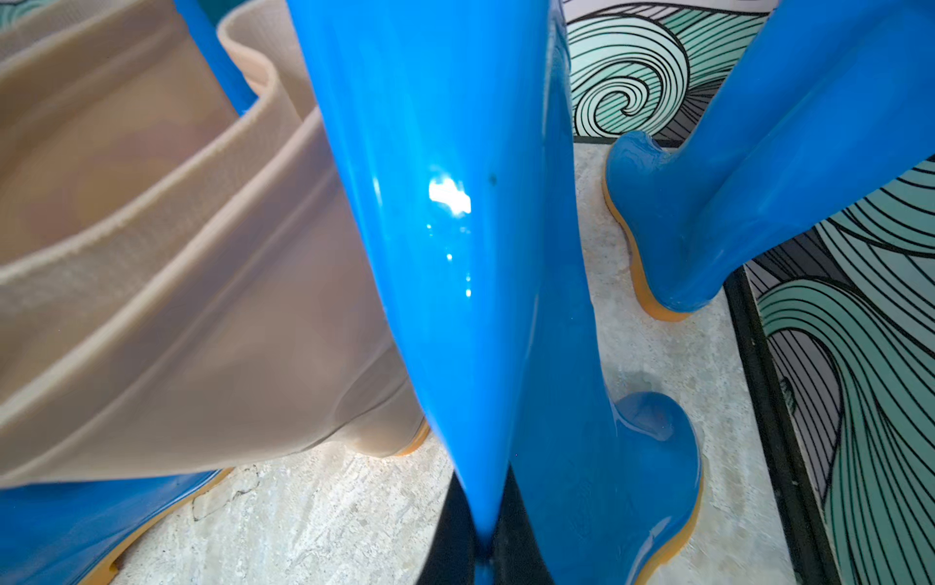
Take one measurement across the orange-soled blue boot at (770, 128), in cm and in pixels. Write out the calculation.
Physical size: about 12.1 cm
Edges: (732, 71), (828, 216)
Apparent size = sqrt((828 - 732)^2 + (216 - 71)^2) = 174 px
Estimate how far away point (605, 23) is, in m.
0.40
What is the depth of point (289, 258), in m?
0.10
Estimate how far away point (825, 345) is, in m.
0.31
